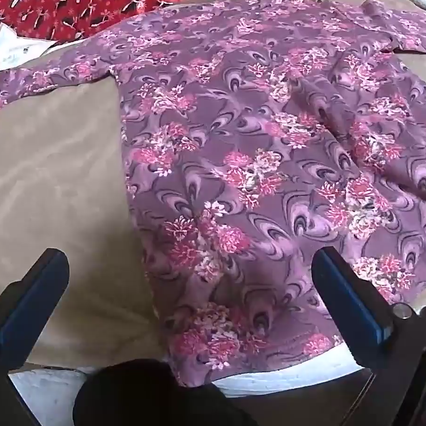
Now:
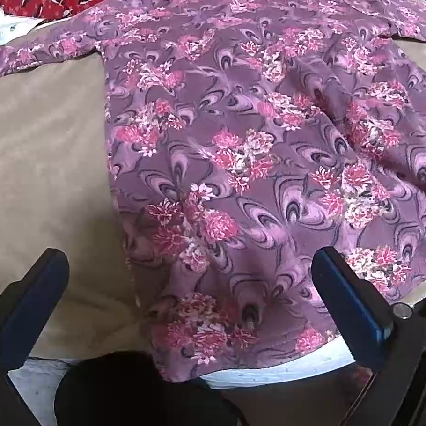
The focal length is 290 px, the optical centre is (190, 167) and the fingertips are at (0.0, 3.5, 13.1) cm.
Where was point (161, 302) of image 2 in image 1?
[177, 312]
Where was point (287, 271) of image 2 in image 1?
[296, 280]
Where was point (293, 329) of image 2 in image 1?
[301, 334]
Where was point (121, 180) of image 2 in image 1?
[138, 200]
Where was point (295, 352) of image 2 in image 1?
[303, 355]
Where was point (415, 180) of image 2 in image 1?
[417, 190]
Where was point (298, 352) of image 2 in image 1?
[306, 355]
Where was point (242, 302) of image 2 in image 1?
[253, 310]
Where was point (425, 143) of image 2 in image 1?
[425, 155]
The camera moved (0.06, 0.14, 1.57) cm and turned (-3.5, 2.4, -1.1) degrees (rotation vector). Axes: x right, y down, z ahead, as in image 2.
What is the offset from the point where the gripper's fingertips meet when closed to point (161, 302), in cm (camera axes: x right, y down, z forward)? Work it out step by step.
Match in image 1: (177, 312)
Lens distortion: too large to triangulate
Estimated depth ≈ 17.8 cm
Right of the camera ≈ -2.0 cm
Down from the camera ≈ 9.0 cm
Offset = (right, down, depth) − fingertips = (-2.0, 9.0, 17.8) − (0.0, 3.5, 13.1) = (-2.0, 5.5, 4.7) cm
Is that point where the fingertips would close? no
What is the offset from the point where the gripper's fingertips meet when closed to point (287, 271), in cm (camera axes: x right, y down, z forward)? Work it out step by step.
Match in image 1: (296, 280)
Lens distortion: too large to triangulate
Estimated depth ≈ 17.6 cm
Right of the camera ≈ 6.4 cm
Down from the camera ≈ 6.9 cm
Offset = (right, down, depth) − fingertips = (6.4, 6.9, 17.6) − (0.0, 3.5, 13.1) = (6.4, 3.4, 4.5) cm
Is that point where the fingertips would close? no
